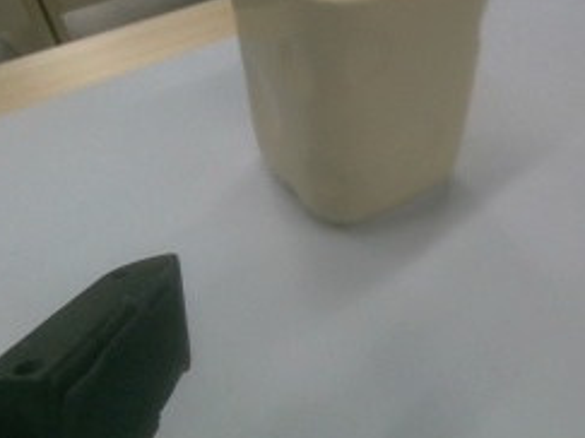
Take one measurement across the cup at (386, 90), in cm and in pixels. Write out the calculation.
Real size ≈ 9.2 cm
Opposite edges: (249, 90), (470, 90)
Apparent size = 470 − 249 = 221 px
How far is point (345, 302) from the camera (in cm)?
21.0
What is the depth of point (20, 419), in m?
0.059
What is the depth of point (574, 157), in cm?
27.3
